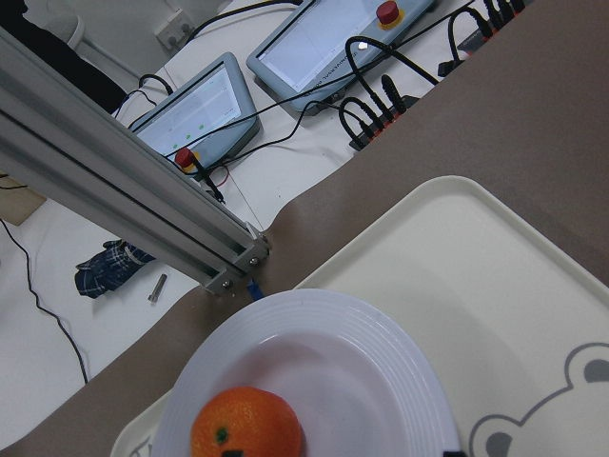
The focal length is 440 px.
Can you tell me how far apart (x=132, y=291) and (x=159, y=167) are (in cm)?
40.0

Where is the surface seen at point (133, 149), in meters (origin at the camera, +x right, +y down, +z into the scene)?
(-0.114, -0.051, 0.291)

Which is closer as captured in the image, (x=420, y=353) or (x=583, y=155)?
(x=420, y=353)

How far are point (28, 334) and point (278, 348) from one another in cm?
64.2

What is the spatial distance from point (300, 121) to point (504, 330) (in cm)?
40.6

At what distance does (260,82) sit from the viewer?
743 millimetres

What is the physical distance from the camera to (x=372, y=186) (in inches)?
15.17

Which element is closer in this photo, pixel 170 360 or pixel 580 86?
pixel 580 86

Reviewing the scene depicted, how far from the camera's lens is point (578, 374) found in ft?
0.816

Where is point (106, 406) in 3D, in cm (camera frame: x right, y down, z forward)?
(-18.9, 16.9, 41.5)

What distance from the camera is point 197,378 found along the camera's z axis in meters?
0.291

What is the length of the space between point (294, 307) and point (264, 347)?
3.2cm

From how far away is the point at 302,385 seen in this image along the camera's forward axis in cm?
27.7

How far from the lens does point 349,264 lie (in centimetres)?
35.6

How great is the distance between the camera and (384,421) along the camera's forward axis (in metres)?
0.240

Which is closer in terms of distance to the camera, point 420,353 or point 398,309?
point 420,353

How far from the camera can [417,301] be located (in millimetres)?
316

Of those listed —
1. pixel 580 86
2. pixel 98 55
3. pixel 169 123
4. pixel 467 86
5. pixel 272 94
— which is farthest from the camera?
pixel 98 55

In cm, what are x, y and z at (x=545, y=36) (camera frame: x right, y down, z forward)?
(20.3, -16.1, 37.0)

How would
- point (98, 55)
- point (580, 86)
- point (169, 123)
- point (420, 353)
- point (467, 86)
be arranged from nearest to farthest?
point (420, 353)
point (580, 86)
point (467, 86)
point (169, 123)
point (98, 55)

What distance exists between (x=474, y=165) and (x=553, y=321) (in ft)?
0.437

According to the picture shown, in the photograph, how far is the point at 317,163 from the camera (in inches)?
23.11

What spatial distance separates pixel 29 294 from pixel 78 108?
66.9cm
